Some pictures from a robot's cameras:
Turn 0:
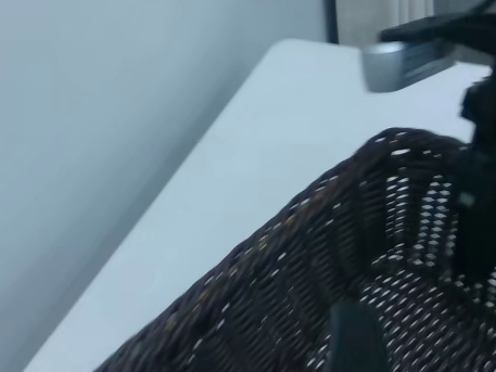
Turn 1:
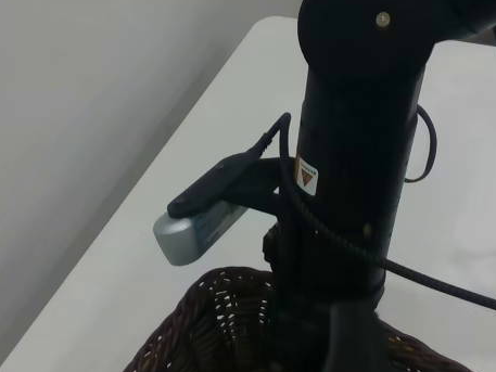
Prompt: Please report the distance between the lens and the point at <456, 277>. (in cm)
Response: About 62.1cm.

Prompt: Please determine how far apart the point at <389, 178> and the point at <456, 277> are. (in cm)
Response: 30.0cm or so.

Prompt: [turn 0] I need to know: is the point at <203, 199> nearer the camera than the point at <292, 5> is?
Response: Yes

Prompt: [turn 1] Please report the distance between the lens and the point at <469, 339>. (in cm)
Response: Somewhere near 58.8cm.

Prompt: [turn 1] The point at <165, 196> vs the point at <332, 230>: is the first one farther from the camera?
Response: Yes

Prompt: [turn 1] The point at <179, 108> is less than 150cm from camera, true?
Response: Yes

